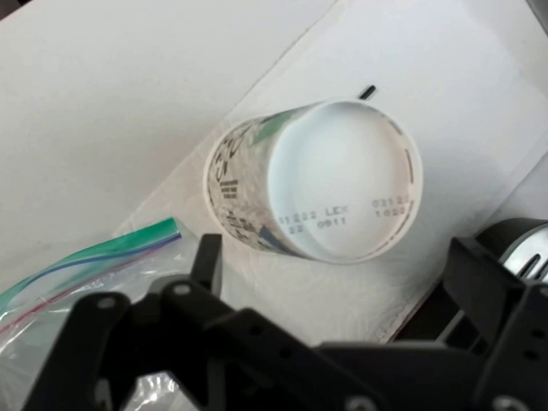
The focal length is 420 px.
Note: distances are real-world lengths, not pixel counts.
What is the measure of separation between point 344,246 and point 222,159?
0.09 metres

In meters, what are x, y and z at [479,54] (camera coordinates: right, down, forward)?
(0.147, -0.109, 0.310)

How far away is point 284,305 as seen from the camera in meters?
0.28

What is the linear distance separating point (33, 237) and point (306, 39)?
0.21 metres

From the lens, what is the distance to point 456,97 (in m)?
0.31

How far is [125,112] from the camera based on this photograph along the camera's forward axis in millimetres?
248

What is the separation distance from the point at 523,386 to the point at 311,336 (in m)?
0.21

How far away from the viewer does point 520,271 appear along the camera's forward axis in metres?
0.28

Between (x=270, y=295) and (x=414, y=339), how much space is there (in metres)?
0.10

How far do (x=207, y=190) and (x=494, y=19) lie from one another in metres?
0.24

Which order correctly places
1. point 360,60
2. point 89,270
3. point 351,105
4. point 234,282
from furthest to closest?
point 360,60, point 234,282, point 89,270, point 351,105

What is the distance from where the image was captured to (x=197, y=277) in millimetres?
124

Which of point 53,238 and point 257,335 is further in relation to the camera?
point 53,238

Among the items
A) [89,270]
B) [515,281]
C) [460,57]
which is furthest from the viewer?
[460,57]

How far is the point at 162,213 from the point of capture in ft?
0.83

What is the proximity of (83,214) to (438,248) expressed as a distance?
9.40 inches

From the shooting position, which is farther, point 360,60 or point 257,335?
point 360,60

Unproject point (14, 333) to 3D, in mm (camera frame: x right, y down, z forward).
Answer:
(-146, 72, 229)

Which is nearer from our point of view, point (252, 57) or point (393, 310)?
point (252, 57)

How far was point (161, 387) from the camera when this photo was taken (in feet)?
0.83

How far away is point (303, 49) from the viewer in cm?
27.6

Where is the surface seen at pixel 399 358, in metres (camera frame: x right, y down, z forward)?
(0.028, 0.034, 0.093)

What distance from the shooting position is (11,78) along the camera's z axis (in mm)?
232
